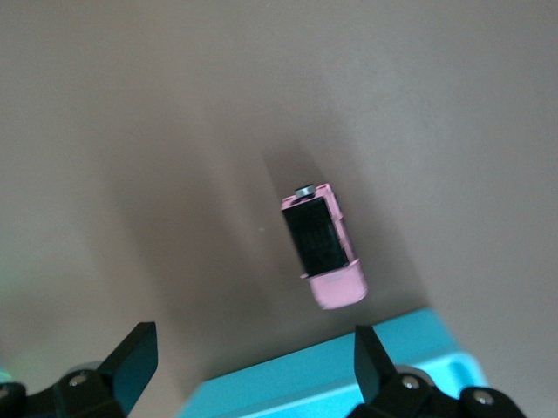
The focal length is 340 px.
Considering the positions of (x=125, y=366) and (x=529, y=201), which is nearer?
(x=125, y=366)

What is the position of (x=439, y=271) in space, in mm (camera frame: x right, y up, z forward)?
(161, -62, 342)

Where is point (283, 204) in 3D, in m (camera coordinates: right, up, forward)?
(0.003, 0.006, 0.342)

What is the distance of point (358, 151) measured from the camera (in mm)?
336

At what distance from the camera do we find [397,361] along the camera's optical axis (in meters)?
0.271

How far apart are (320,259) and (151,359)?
201 mm

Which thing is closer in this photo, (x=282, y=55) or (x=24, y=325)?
(x=282, y=55)

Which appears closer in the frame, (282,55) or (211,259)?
(282,55)

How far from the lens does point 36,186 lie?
418 mm

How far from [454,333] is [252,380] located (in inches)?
8.61

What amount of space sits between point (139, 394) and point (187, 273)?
0.272 m

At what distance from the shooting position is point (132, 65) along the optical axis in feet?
1.195

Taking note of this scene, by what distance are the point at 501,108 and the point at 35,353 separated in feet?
2.104

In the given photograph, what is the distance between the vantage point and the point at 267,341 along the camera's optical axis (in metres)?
0.394

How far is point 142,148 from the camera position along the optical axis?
0.380 m

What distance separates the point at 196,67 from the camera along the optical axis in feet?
1.152

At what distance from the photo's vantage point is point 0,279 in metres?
0.456

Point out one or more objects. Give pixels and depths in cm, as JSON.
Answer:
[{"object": "jeep", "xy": [323, 253], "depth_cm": 31.9}]
